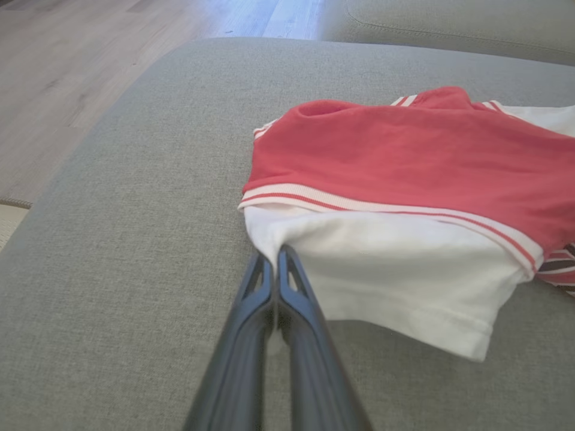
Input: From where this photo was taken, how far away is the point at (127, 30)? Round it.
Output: approximately 128 cm
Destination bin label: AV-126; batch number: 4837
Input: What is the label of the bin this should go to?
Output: The destination bin label is AV-126.
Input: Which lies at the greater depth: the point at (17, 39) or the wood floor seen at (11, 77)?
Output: the point at (17, 39)
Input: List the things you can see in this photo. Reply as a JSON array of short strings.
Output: ["red and white garment", "gripper jaws", "grey upholstered surface", "wood floor"]
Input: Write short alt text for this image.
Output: Gripper pinching a red and white garment
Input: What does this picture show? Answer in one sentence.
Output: A gripper is pinching the white part of a red and white garment lying on a grey upholstered surface, with wood floor in the background.
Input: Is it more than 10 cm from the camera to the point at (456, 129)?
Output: yes
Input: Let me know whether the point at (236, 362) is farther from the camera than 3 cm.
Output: yes
